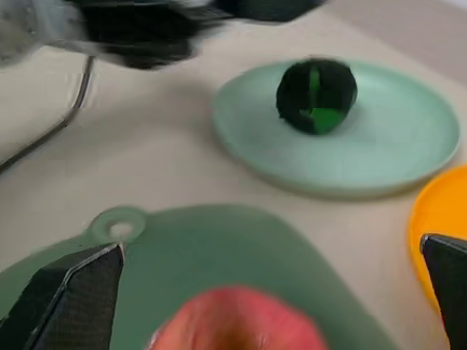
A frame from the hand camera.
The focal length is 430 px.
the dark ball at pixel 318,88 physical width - 2.2 in
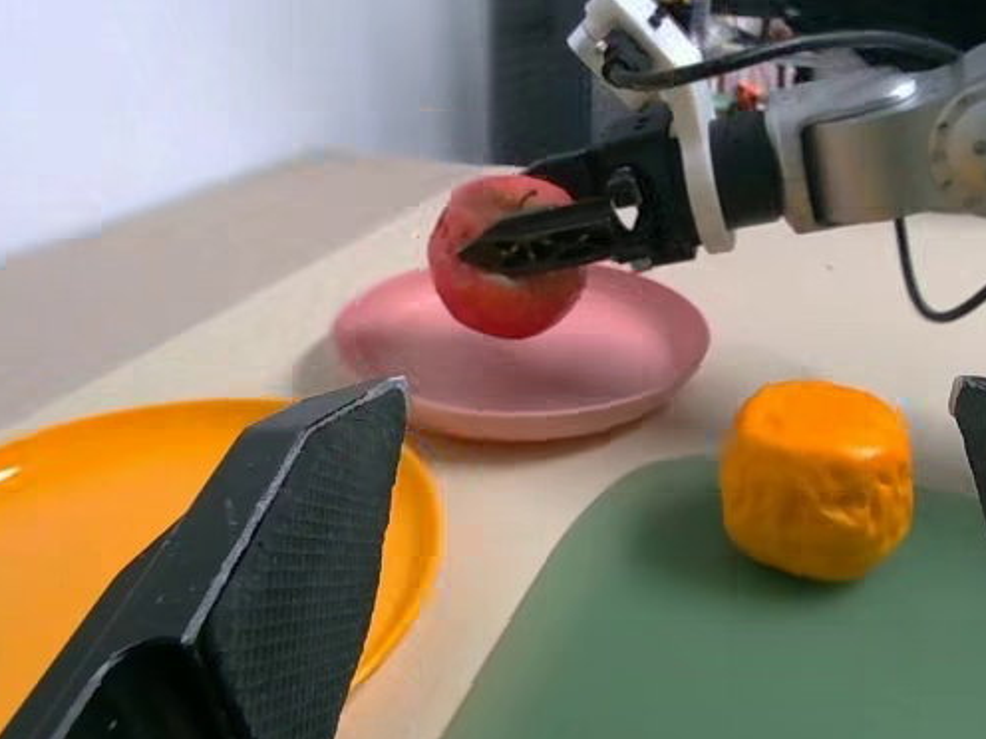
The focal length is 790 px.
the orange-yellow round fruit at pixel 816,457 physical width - 2.5 in
